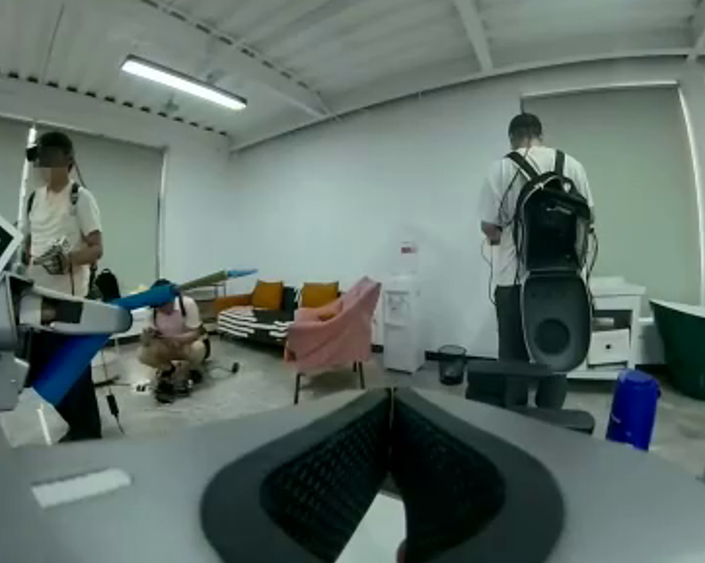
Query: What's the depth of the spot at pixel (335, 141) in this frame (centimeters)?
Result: approximately 325.4 cm
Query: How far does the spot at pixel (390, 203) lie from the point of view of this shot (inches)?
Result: approximately 115.4 in
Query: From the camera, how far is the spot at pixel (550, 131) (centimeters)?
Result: approximately 209.1 cm
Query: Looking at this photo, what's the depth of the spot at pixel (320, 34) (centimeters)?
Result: approximately 194.5 cm
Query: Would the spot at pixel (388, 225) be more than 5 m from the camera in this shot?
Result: no
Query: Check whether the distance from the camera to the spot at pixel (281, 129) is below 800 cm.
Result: yes
